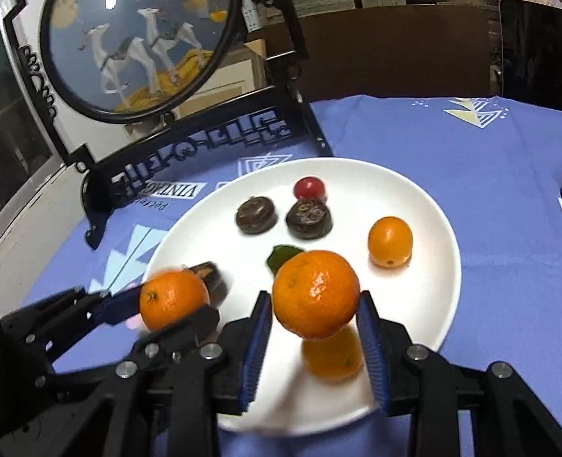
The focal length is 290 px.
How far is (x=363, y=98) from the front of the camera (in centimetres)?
45.1

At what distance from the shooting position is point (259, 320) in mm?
96

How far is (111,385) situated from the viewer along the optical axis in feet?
0.194

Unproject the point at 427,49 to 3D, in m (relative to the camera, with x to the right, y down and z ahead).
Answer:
(0.468, -0.597, 0.723)

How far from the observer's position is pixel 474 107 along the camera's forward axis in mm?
340

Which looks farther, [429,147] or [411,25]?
[411,25]

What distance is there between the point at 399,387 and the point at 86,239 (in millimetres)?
458

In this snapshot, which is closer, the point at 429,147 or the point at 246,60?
the point at 429,147

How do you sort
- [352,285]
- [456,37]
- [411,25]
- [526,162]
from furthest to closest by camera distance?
[411,25] > [456,37] > [526,162] > [352,285]

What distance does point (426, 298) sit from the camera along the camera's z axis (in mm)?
168

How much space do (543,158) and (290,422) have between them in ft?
1.238

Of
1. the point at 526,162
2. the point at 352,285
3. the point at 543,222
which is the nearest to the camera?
the point at 352,285

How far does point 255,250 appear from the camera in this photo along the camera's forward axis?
0.867ft

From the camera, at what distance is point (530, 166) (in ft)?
0.752

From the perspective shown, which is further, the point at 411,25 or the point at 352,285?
the point at 411,25

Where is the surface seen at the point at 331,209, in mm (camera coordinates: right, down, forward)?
(47, -18, 269)

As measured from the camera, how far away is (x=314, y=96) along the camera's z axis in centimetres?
104.4

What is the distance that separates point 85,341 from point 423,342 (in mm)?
330

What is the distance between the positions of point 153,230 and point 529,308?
1.348ft

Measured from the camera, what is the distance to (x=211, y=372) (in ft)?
0.227

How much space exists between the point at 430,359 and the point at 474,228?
0.643 feet

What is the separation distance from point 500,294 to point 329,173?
19.5cm

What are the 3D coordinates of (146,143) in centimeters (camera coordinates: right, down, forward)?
(-19.8, -12.1, 37.3)
